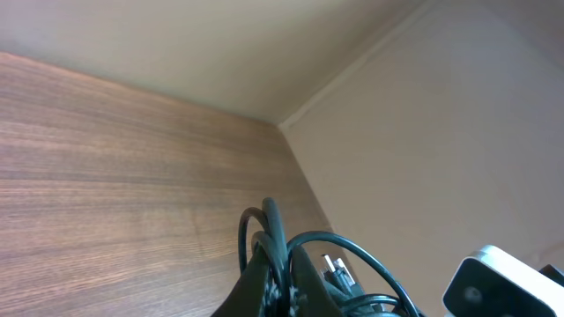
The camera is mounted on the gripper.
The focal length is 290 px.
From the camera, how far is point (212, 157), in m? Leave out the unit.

0.663

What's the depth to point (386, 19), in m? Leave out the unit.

0.789

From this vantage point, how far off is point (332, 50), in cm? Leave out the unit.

80.5

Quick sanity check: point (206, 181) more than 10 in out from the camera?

yes

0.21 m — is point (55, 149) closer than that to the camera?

no

